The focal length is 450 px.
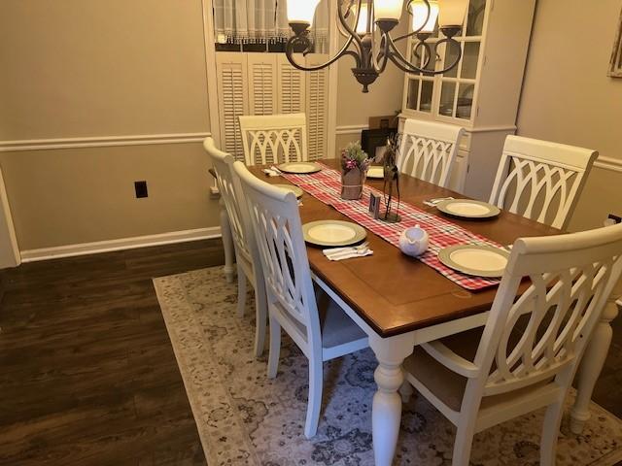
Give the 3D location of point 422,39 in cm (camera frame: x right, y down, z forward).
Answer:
(49, -86, 201)

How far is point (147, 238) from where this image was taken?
11.2 ft

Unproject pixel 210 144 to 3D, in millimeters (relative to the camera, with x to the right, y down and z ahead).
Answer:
(-454, -402, 2049)

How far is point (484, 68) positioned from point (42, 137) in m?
2.96

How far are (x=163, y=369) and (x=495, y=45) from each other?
2.85 m

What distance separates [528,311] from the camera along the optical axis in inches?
48.6

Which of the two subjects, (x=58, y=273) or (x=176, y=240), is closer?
(x=58, y=273)

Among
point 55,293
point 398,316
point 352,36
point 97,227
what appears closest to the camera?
point 398,316

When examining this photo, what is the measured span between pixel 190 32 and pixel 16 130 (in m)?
1.29

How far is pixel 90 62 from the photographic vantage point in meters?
2.92

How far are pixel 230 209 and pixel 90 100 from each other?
62.4 inches

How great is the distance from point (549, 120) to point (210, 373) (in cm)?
272

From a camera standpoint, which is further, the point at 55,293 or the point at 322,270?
the point at 55,293

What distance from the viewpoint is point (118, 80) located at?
3018mm

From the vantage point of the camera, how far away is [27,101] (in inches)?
113

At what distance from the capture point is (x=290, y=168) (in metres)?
2.63

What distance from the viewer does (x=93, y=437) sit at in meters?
1.74

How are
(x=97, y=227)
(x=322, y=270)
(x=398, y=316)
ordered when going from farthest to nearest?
1. (x=97, y=227)
2. (x=322, y=270)
3. (x=398, y=316)

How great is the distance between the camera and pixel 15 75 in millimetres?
2793

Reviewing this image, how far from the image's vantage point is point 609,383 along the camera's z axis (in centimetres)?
204

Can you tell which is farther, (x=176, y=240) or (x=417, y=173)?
(x=176, y=240)

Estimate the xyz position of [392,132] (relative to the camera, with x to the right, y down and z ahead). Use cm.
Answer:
(70, -87, 393)

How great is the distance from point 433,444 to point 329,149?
2.59 metres
